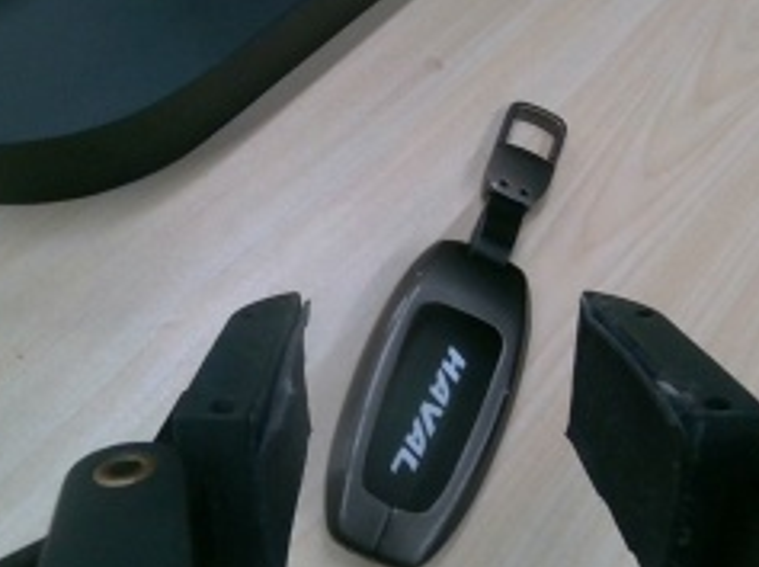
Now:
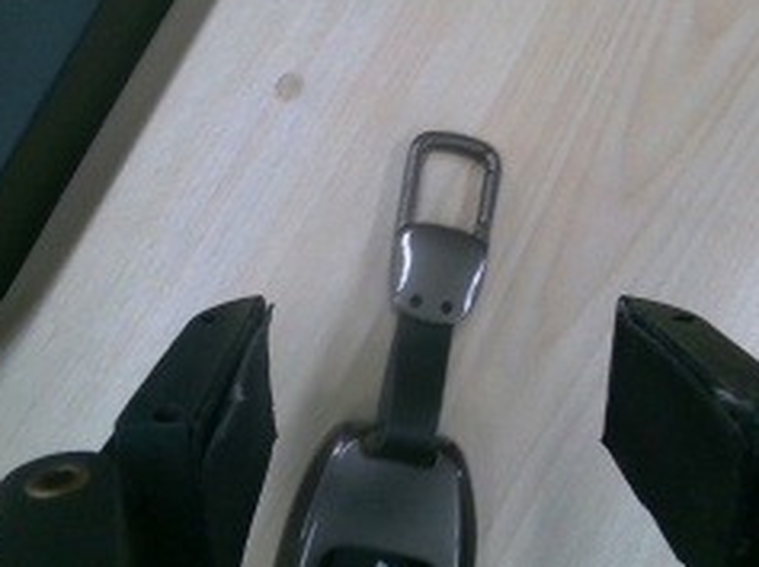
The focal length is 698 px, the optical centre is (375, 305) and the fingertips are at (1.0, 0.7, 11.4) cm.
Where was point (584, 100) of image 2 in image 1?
[623, 116]
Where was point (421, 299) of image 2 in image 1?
[506, 184]
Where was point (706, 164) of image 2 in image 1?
[700, 171]
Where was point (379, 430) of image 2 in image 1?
[469, 246]
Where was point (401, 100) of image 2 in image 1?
[505, 87]
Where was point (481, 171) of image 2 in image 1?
[552, 138]
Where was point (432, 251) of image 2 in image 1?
[517, 161]
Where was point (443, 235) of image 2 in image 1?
[526, 155]
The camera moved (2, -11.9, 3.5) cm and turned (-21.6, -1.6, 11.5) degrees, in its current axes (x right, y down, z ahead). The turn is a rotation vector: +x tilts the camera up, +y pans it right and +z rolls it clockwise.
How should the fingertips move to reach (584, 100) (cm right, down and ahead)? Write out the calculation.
In image 1: (623, 116)
Lens distortion: small
Corrected for the turn = (623, 116) rotated by (21.6, 1.6, -11.5) degrees = (620, -284)
Disparity in y = -284 - 100 = -384 px
Pixels from centre = -284 - 305 = -589 px
Depth = (focal length * move down - pixels from centre * move ahead) / disparity = (698 * (-11.9) - (-589) * 3.5) / (-384) = (-8306.2 - (-2061.5)) / (-384) = -6244.7 / (-384) = 16.3 cm
Right of the camera = (x - centre x) * depth / focal length = (584 - 375) * 16.3 / 698 = 4.9 cm
Down from the camera = (y - centre y) * depth / focal length = (100 - 305) * 16.3 / 698 = -4.8 cm
From the fingertips = (right, down, depth) - fingertips = (4.9, -4.8, 16.3) - (1.0, 0.7, 11.4) = (3.9, -5.5, 4.9) cm
If I closed now, would that point be between the fingertips? no
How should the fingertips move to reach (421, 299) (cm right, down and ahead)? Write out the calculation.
In image 1: (506, 184)
Lens distortion: small
Corrected for the turn = (506, 184) rotated by (21.6, 1.6, -11.5) degrees = (489, -154)
Disparity in y = -154 - 299 = -453 px
Pixels from centre = -154 - 305 = -459 px
Depth = (focal length * move down - pixels from centre * move ahead) / disparity = (698 * (-11.9) - (-459) * 3.5) / (-453) = (-8306.2 - (-1606.5)) / (-453) = -6699.7 / (-453) = 14.8 cm
Right of the camera = (x - centre x) * depth / focal length = (421 - 375) * 14.8 / 698 = 1.0 cm
Down from the camera = (y - centre y) * depth / focal length = (299 - 305) * 14.8 / 698 = -0.1 cm
From the fingertips = (right, down, depth) - fingertips = (1.0, -0.1, 14.8) - (1.0, 0.7, 11.4) = (0.0, -0.8, 3.4) cm
If I closed now, would that point be between the fingertips? no
